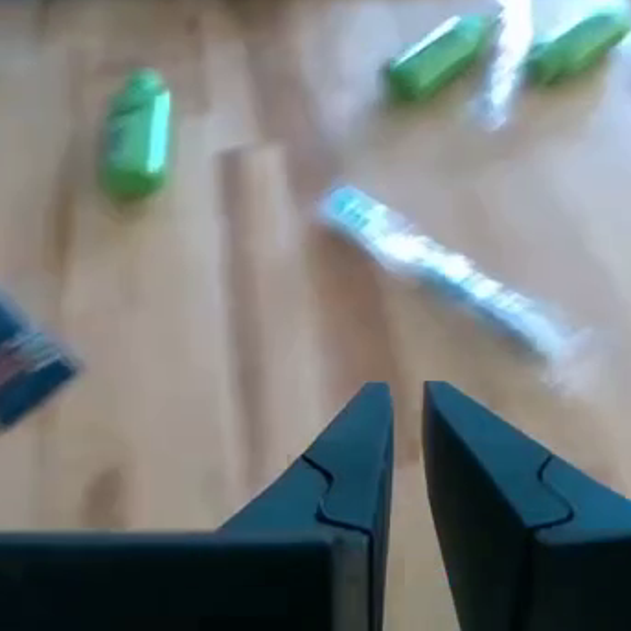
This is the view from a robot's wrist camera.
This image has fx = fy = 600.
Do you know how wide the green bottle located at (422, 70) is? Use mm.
36
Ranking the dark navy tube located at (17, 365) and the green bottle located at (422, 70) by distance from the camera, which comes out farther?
green bottle
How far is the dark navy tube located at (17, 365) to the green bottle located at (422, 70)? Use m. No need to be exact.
0.32
